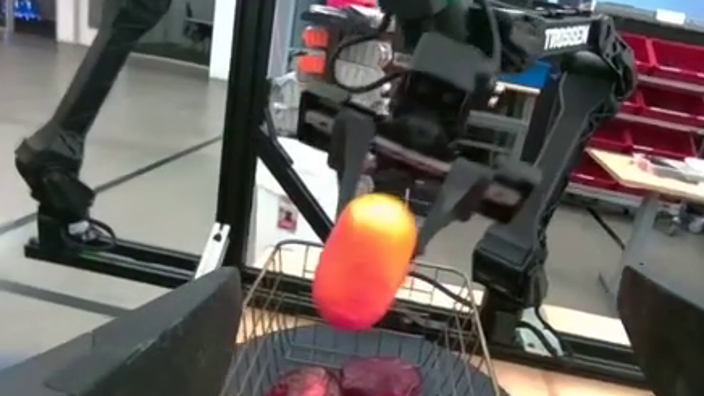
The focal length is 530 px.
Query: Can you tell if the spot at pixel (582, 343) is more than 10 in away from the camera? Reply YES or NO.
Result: YES
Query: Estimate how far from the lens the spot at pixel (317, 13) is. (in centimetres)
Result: 236.7 cm
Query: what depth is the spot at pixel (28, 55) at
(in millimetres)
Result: 5263 mm
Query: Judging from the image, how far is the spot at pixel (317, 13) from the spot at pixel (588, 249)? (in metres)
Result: 2.259 m
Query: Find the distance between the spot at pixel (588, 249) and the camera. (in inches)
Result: 130.0 in
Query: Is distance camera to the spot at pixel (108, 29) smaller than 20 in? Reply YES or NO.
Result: NO
